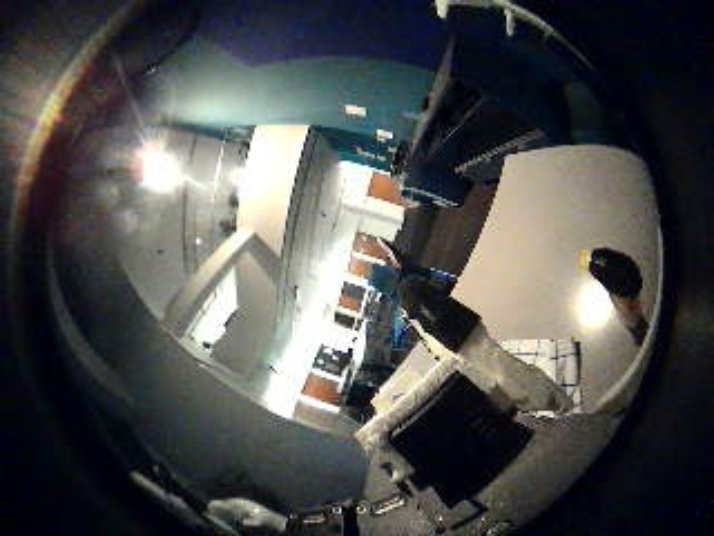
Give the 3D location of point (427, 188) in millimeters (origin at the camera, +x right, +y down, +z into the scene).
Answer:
(1064, -1102, 2231)

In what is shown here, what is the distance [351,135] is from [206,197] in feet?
14.321

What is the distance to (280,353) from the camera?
462.7 cm

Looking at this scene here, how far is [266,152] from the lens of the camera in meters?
2.889

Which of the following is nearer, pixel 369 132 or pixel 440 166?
pixel 440 166

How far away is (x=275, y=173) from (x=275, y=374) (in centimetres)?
559.0

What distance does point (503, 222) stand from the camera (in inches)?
18.23

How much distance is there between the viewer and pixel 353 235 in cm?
550.4

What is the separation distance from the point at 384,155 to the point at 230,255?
4.181 meters

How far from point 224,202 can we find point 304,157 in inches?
111.00

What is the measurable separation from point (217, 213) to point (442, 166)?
5.483 meters

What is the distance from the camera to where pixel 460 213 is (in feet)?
7.675

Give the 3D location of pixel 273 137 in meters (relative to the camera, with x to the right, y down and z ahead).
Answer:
(-1.674, -2.635, 2.775)

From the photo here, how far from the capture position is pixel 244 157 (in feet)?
11.808

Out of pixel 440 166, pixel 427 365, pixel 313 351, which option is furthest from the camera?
pixel 313 351

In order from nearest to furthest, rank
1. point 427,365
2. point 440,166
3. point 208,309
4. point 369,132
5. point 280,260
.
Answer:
point 427,365, point 440,166, point 369,132, point 280,260, point 208,309

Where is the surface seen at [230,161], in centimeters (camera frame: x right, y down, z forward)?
(-343.3, -285.9, 358.2)

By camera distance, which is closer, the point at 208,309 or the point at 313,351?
the point at 208,309

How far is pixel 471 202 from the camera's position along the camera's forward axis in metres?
2.019

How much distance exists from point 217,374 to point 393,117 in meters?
4.491

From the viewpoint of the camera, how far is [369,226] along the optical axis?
5.432m

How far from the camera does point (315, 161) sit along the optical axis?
338.3cm
